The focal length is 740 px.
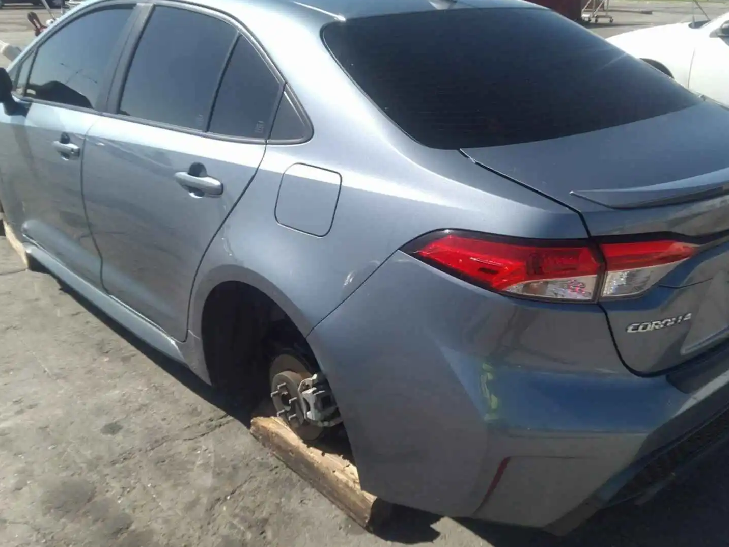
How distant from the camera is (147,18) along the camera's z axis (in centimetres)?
307

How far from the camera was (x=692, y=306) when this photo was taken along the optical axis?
1.91 m

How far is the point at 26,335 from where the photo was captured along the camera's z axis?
3.91m

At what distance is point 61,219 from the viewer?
3.63 metres

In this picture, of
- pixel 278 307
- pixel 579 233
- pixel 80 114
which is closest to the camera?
pixel 579 233

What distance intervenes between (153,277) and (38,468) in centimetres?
83

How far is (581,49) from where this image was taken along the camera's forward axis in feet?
9.16

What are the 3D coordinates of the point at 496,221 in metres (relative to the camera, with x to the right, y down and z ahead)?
(0.32, -0.13, 1.77)

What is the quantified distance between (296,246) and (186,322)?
0.81m

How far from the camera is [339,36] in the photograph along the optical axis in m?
2.40

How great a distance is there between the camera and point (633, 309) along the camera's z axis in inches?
70.7

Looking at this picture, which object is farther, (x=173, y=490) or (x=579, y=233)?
(x=173, y=490)

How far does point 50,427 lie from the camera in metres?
3.13

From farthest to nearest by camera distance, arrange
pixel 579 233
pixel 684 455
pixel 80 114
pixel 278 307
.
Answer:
pixel 80 114
pixel 278 307
pixel 684 455
pixel 579 233

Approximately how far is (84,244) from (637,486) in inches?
103

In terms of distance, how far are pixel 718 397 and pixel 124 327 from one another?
2.51 m

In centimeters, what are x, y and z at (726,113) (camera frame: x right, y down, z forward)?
(130, -57, 261)

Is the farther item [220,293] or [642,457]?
[220,293]

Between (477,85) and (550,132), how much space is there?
31 centimetres

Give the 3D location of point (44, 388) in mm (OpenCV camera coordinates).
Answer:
(-1441, 517, 3424)

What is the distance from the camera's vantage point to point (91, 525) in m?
2.58

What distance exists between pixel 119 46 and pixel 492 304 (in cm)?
221

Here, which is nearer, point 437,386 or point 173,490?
point 437,386
